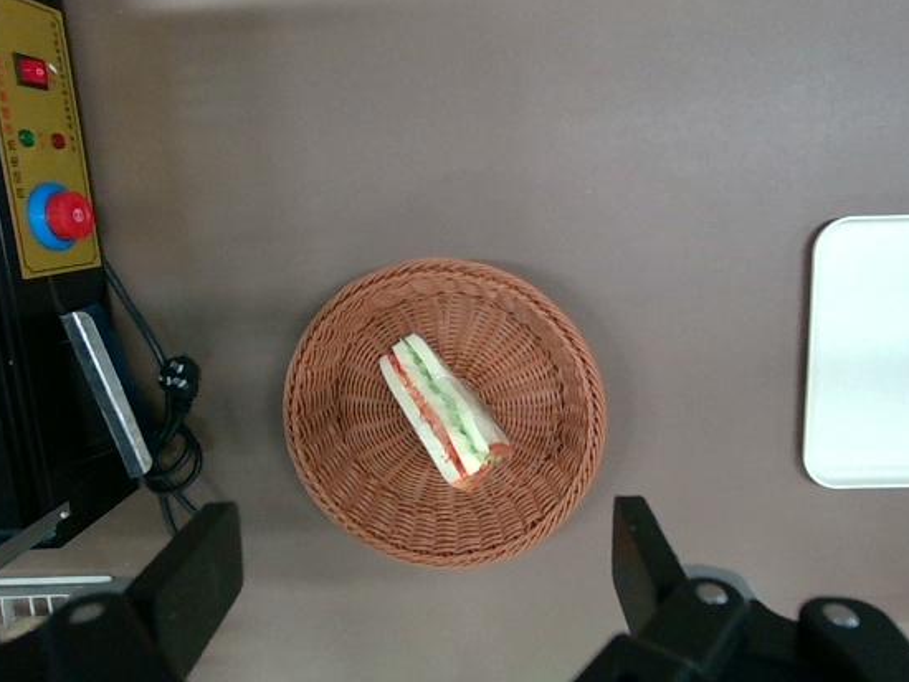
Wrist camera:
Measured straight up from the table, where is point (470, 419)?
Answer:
10.0 cm
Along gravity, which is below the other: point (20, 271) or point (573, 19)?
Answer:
point (573, 19)
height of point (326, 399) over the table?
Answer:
2.5 cm
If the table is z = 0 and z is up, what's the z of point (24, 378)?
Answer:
13.2 cm
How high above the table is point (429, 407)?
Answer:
8.5 cm
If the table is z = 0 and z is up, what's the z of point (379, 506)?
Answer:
2.5 cm
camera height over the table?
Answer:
61.0 cm
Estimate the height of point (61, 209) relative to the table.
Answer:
6.8 cm
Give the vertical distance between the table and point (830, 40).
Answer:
0.0 cm
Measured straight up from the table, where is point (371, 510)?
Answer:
3.1 cm
